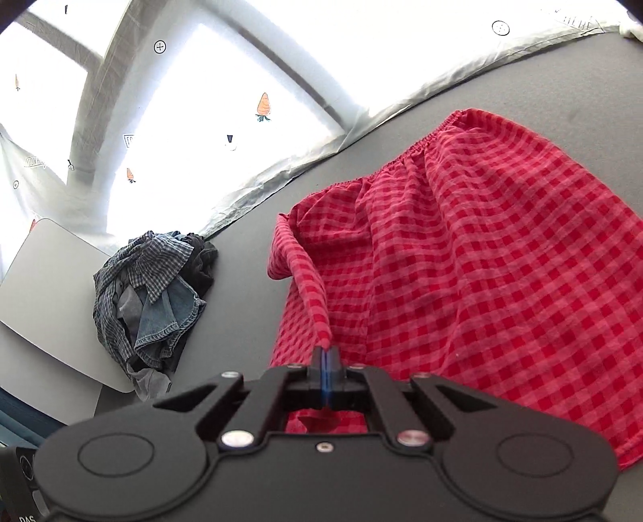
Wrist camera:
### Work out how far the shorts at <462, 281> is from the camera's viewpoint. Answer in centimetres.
Around 18 centimeters

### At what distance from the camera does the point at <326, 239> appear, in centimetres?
Around 34 centimeters

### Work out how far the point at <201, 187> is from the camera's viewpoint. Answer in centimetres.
Around 70 centimeters

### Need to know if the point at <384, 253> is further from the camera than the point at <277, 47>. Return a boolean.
False

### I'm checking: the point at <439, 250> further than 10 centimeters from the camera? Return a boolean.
True

